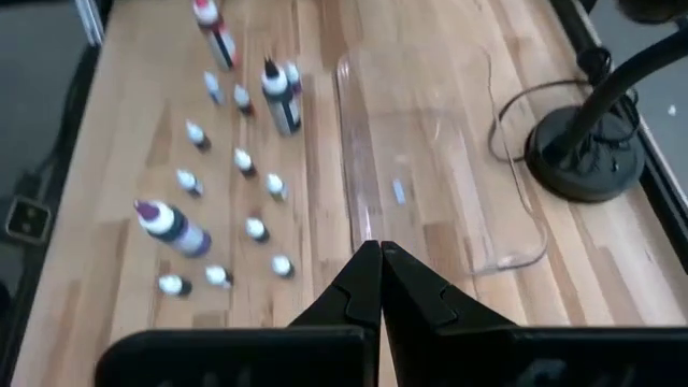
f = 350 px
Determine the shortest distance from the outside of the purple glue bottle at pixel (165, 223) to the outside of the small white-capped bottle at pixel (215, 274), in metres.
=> 0.028
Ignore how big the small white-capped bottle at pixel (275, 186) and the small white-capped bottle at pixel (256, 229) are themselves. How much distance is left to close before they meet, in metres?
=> 0.037
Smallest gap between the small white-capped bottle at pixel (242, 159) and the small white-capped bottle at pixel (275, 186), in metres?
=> 0.035
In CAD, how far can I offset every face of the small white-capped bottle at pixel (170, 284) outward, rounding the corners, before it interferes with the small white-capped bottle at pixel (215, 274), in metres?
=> 0.029
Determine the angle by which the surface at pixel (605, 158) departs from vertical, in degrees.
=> 87
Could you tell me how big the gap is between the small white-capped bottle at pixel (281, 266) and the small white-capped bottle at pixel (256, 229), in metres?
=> 0.031
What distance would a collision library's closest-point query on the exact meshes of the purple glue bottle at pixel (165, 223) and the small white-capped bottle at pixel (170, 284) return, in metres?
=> 0.023
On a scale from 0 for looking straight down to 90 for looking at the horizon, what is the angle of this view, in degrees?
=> 24
